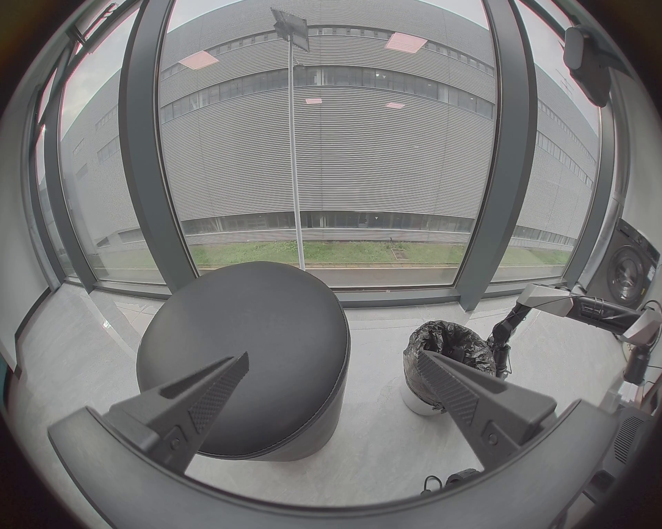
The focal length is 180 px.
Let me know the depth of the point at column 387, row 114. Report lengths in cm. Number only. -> 47.4
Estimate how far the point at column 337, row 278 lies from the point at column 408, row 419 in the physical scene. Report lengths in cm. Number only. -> 61.7
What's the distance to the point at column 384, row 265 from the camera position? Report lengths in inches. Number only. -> 31.5
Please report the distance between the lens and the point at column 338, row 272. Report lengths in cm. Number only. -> 81.4
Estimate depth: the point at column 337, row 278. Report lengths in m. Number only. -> 0.830
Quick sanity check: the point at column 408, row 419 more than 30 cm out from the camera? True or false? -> true
